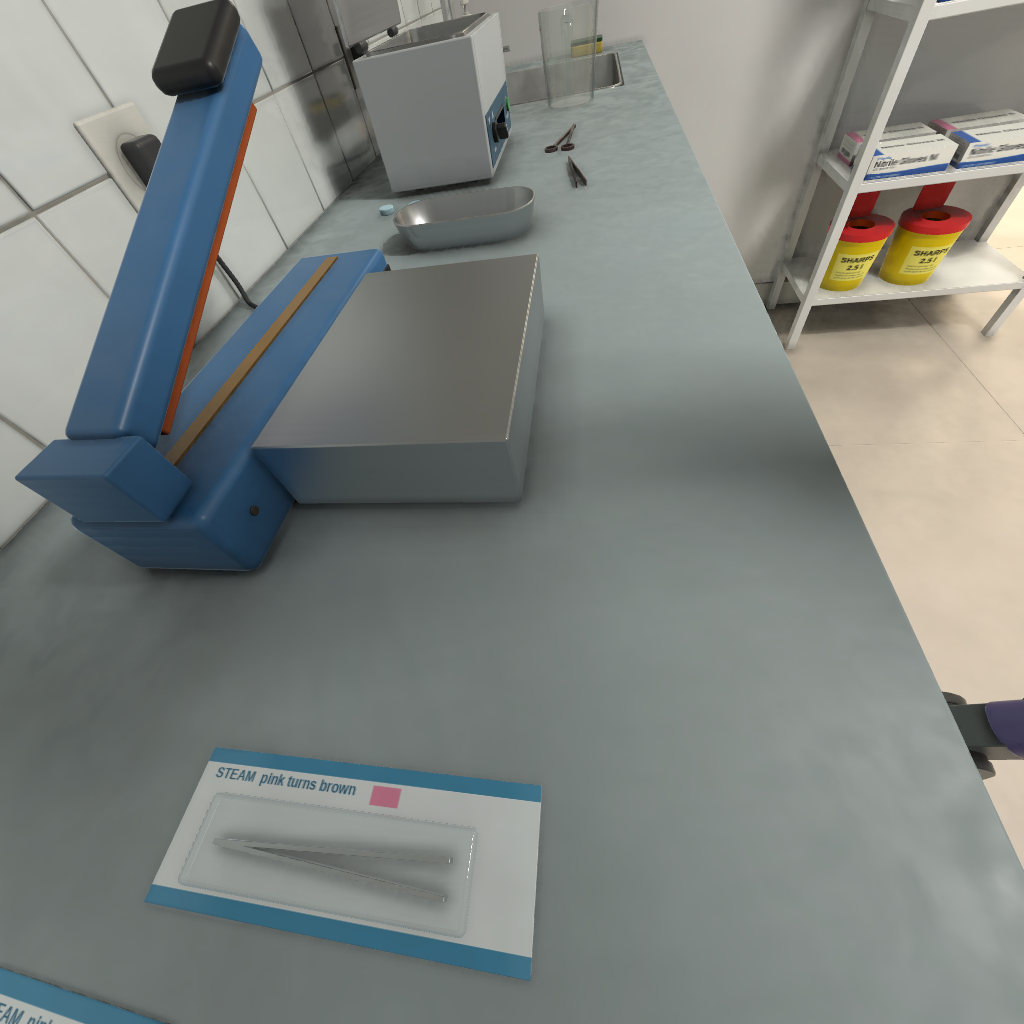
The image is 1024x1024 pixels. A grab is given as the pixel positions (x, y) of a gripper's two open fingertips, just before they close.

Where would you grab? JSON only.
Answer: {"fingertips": [[312, 909], [340, 813]]}

